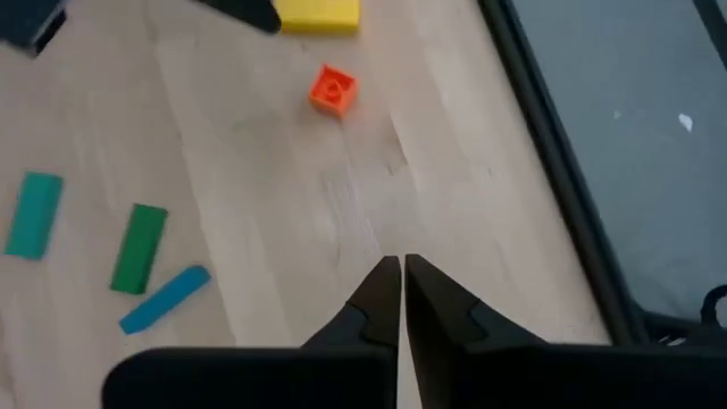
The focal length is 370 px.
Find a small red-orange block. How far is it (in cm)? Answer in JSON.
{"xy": [332, 88], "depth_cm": 31.8}
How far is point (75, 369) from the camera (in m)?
0.31
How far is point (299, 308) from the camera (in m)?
0.31
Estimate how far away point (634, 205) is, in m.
0.32
